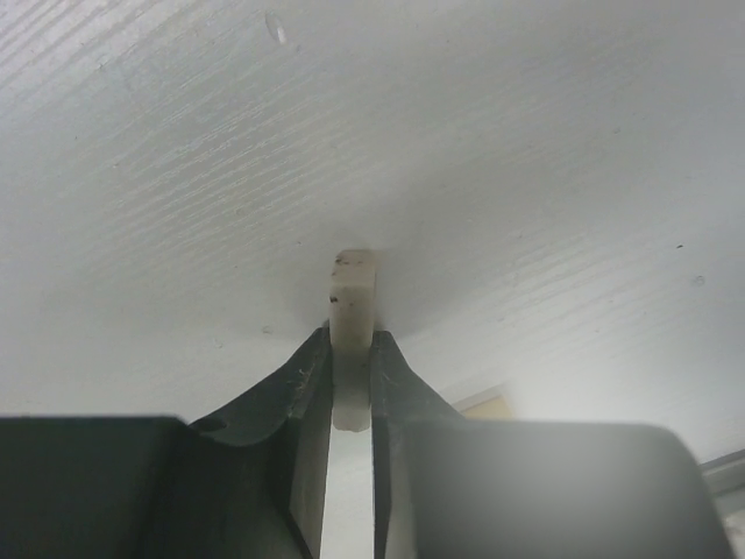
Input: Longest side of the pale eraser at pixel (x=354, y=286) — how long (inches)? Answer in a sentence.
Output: Measured along its longest side, the pale eraser at pixel (x=354, y=286) is about 2.2 in.
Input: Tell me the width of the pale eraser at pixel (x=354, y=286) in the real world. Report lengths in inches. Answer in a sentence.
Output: Edge to edge, the pale eraser at pixel (x=354, y=286) spans 0.4 in.
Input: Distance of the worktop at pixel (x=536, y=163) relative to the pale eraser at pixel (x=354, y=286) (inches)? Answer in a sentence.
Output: The real-world distance between the pale eraser at pixel (x=354, y=286) and the worktop at pixel (x=536, y=163) is approximately 2.4 in.
